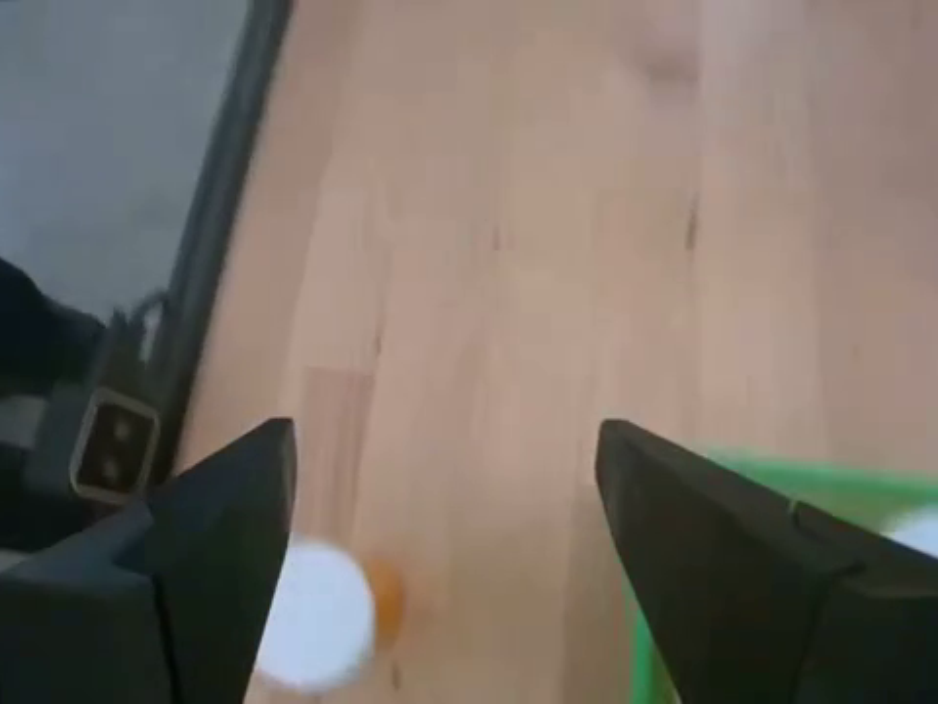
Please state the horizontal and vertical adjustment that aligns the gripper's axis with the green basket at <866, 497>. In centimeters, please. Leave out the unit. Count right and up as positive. (16.5, -7.7)
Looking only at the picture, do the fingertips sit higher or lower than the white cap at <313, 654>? higher
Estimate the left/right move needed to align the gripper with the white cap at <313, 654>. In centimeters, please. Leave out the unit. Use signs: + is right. -3.7
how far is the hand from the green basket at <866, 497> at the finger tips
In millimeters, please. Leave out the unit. 211
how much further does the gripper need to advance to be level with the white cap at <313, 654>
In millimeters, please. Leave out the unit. 58
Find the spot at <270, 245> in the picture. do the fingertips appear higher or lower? lower
